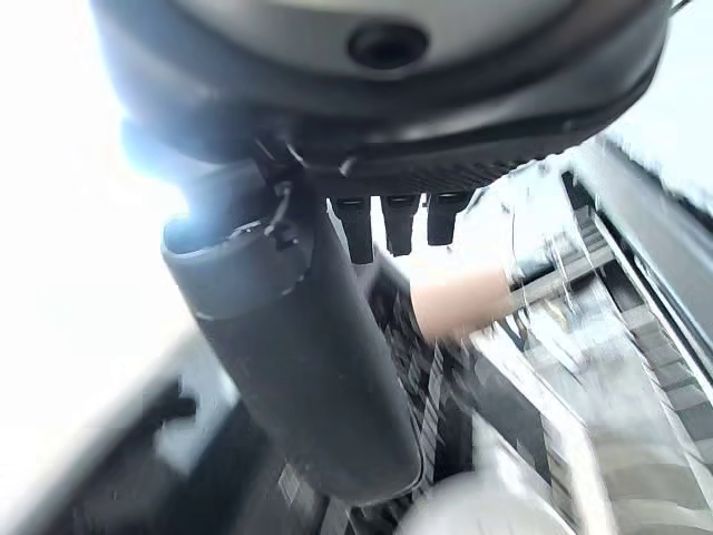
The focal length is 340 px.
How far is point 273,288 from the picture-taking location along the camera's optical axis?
0.205ft

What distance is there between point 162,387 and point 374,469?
0.688 ft

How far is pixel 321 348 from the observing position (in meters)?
0.071

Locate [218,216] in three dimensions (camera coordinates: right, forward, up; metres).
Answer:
(-0.024, 0.058, 0.011)

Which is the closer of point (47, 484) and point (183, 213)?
point (183, 213)

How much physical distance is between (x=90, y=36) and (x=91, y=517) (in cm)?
23.4

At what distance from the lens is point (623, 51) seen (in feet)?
0.124

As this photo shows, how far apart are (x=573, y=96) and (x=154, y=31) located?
53 mm

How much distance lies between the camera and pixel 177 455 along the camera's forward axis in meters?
0.212

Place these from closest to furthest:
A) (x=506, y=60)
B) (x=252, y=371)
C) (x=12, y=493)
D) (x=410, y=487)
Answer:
(x=506, y=60) < (x=252, y=371) < (x=410, y=487) < (x=12, y=493)

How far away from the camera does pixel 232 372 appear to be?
0.238 feet

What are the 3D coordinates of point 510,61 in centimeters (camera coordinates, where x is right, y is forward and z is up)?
(2.0, 4.2, 2.7)

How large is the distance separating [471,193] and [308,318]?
71 millimetres

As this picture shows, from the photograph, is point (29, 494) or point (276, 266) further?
point (29, 494)

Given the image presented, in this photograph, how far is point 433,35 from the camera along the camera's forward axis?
0.041 metres

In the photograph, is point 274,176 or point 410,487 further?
point 410,487

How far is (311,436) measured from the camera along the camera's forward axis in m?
0.083

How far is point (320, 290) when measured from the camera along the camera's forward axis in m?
0.066

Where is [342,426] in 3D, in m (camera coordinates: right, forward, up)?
(-0.003, 0.083, -0.036)

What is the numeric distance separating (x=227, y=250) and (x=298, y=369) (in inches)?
1.17

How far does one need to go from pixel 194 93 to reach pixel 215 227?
21mm

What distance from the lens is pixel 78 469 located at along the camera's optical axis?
18.8 cm

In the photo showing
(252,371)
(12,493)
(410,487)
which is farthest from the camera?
(12,493)
